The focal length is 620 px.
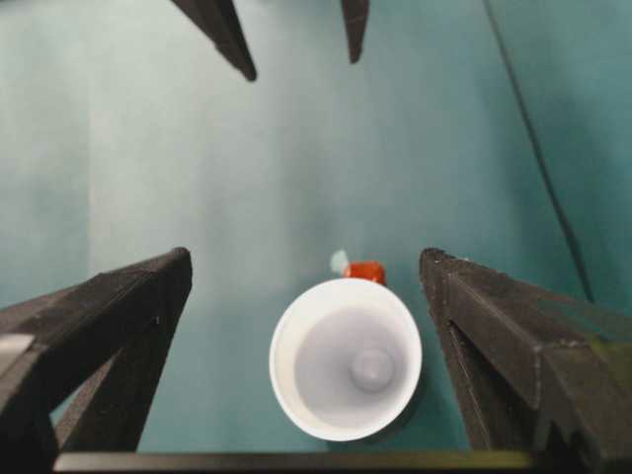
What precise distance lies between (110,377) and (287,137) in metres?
0.40

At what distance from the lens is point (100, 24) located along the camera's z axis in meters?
0.56

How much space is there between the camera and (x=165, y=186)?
47.7 cm

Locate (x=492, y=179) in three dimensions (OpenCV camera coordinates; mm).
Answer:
(116, -62, 439)

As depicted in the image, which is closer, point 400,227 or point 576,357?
point 576,357

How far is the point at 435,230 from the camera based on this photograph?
430 mm

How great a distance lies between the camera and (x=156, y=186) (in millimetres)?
478

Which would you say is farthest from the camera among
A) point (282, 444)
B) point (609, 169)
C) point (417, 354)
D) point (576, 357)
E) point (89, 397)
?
point (609, 169)

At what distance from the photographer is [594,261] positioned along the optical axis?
0.41 metres

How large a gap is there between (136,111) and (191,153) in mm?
70

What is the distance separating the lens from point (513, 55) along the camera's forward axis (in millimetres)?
479

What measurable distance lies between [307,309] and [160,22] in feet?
1.14

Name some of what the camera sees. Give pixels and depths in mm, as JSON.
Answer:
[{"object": "cup", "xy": [346, 358], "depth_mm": 387}]

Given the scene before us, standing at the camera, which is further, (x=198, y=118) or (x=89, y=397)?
(x=198, y=118)

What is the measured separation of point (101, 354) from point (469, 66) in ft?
1.50

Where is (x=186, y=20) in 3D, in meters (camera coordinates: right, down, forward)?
(-0.126, -0.218, 0.544)

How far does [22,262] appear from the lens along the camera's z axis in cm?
46.8

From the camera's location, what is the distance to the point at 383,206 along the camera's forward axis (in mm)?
443
